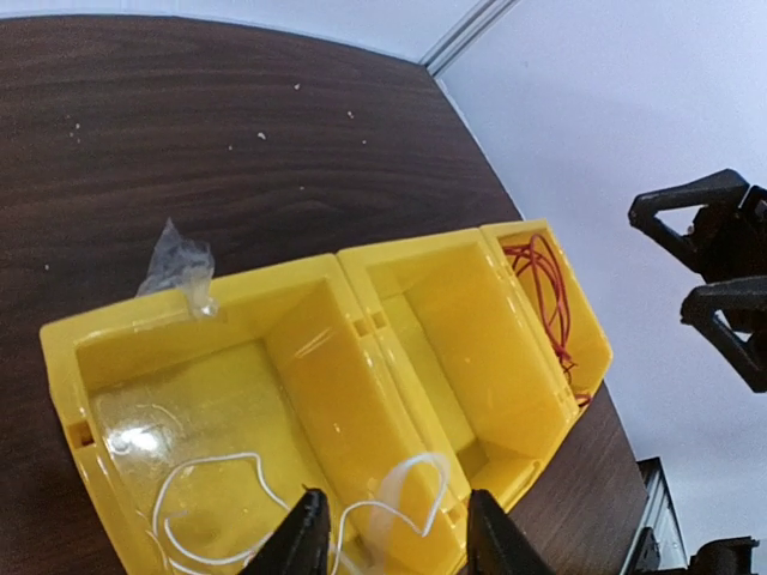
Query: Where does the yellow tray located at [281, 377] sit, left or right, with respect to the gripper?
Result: Left, no doubt.
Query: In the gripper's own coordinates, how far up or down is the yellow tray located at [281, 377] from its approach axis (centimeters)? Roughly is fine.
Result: Go 4cm down.
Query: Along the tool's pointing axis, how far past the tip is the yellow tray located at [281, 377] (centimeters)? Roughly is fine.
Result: Looks like 11cm.
